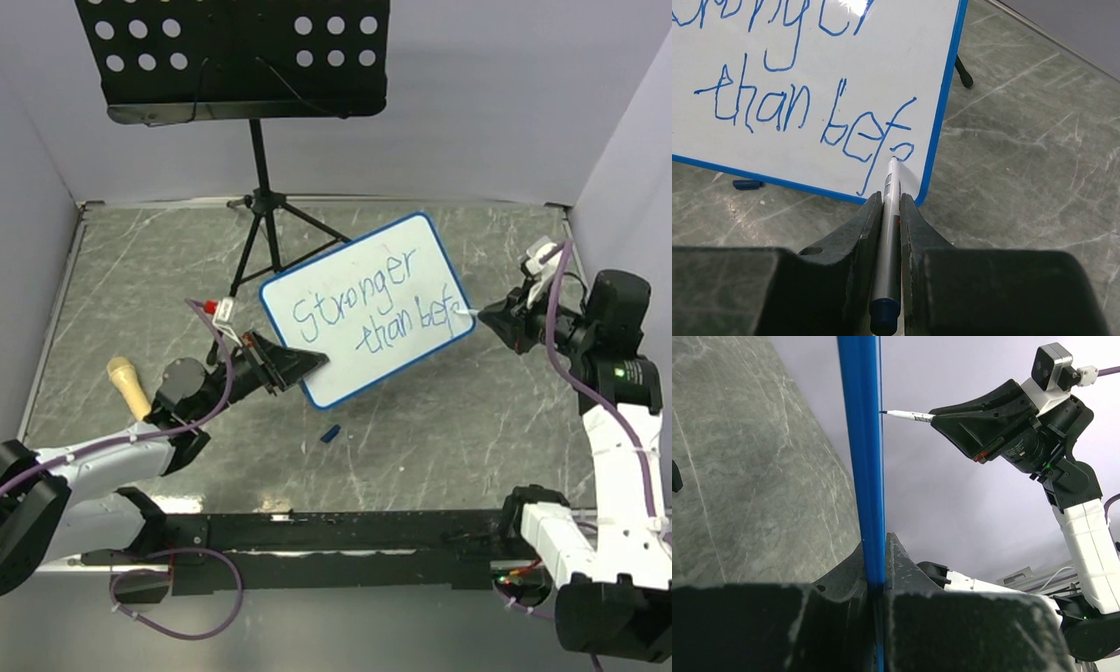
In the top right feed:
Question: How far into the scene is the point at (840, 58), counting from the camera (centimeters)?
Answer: Estimated at 20.0 cm.

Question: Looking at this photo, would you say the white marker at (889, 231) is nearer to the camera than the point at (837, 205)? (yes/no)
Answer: yes

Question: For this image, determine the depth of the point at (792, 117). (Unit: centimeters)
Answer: About 21.0 cm.

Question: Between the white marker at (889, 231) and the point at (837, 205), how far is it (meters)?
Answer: Estimated: 0.318 m.

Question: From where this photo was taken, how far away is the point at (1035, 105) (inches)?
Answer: 19.2 in or so.

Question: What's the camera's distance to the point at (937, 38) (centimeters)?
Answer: Around 19.1 cm.

